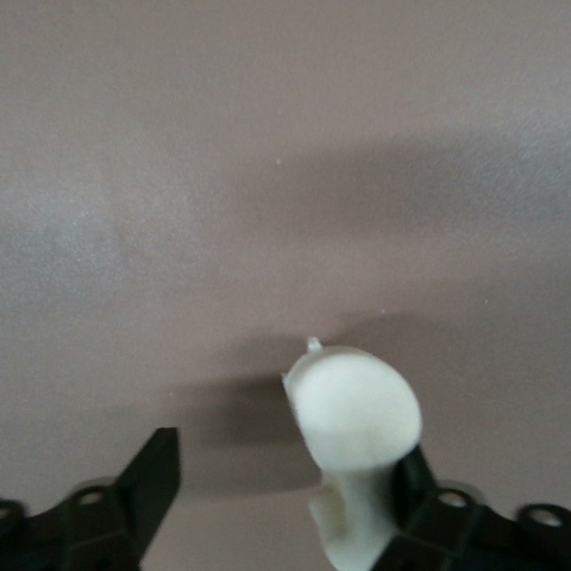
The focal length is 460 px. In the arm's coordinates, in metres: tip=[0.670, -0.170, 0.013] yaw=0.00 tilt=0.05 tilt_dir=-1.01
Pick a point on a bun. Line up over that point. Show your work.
Bun: at (353, 412)
Spot straight below the gripper: (285, 443)
Gap right in the image ≈ 0.022 m
Gap up in the image ≈ 0.031 m
Image right, in the arm's axes = (cos(yaw), sin(yaw)) = (cos(0.00), sin(0.00)) = (1.000, 0.000)
Image up, in the arm's axes = (-sin(yaw), cos(yaw)) = (0.000, 1.000)
Move = gap right × image right + gap up × image up = 0.022 × (1.000, 0.000) + 0.031 × (0.000, 1.000) = (0.022, 0.031) m
Goal = tip + move = (0.670, -0.170) + (0.022, 0.031) = (0.692, -0.139) m
Distance to move = √(0.022² + 0.031²) = 0.038 m
Lined up before the move (within 0.02 m)? 0.038 ≥ 0.02, so no
